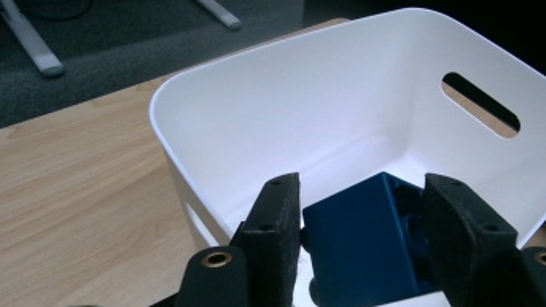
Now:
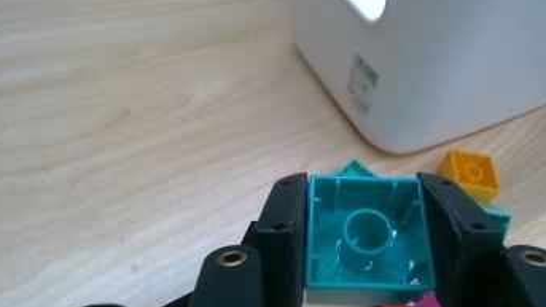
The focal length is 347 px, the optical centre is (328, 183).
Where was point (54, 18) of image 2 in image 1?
out of view
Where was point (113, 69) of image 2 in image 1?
out of view
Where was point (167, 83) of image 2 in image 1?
out of view
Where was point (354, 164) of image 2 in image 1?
out of view
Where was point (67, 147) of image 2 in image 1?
out of view
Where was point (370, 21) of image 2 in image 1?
out of view
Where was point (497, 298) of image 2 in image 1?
on the gripper
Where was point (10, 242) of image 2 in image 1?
out of view
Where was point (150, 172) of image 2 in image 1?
out of view
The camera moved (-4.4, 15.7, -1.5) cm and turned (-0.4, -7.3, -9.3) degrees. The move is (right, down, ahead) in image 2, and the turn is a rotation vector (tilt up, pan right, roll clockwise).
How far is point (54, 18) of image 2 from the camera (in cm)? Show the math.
In image 1: out of view, so can't triangulate
Depth ≈ 27.8 cm
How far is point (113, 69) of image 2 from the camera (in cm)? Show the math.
In image 1: out of view, so can't triangulate
Depth ≈ 25.9 cm
